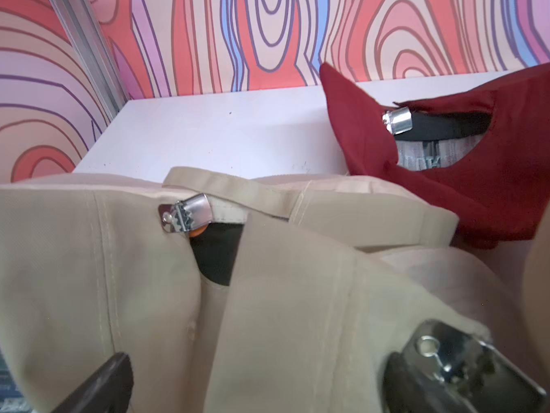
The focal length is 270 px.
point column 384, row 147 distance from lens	0.221 meters
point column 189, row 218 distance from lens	0.157 meters
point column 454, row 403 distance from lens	0.069 meters
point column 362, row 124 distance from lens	0.205 meters
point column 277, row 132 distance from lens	0.335 meters
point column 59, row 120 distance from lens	0.337 meters
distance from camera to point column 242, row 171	0.288 meters
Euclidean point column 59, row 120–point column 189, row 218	0.312 meters
